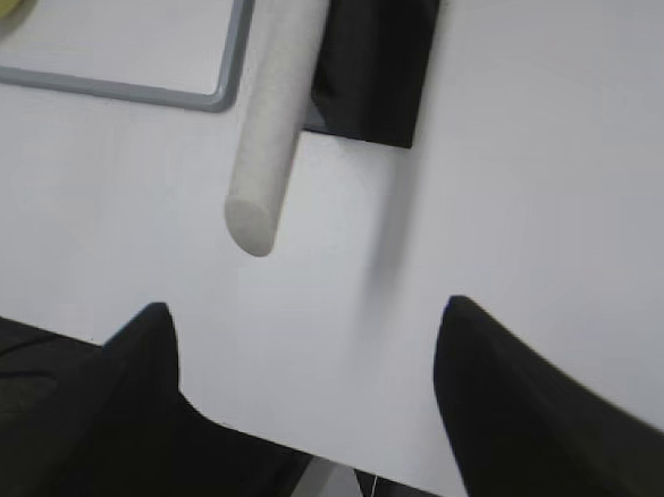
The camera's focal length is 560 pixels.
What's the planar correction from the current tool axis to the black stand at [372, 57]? Right 41mm; up 31mm.
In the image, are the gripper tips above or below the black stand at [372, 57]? Below.
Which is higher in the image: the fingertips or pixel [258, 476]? The fingertips.
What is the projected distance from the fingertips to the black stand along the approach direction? 226mm.
